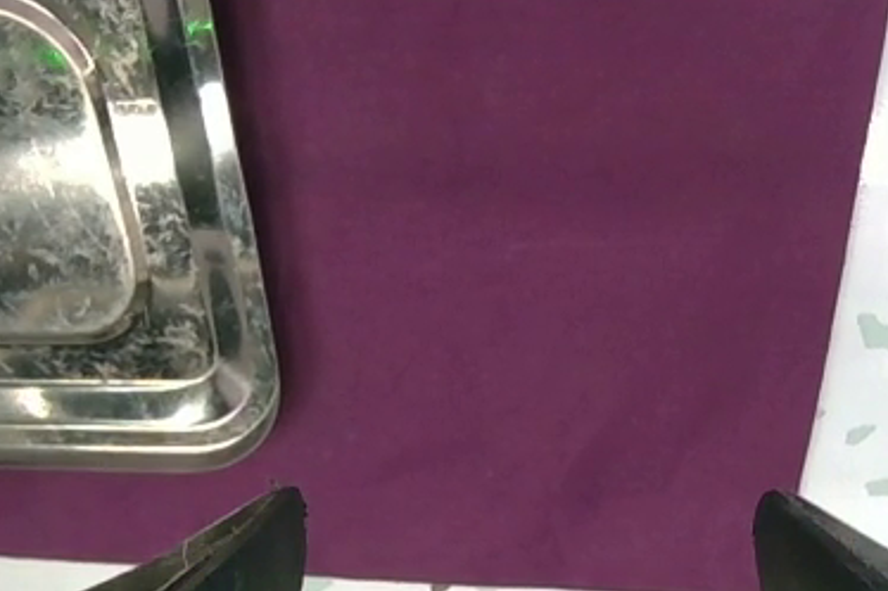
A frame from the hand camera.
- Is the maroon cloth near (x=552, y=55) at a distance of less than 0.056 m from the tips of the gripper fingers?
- no
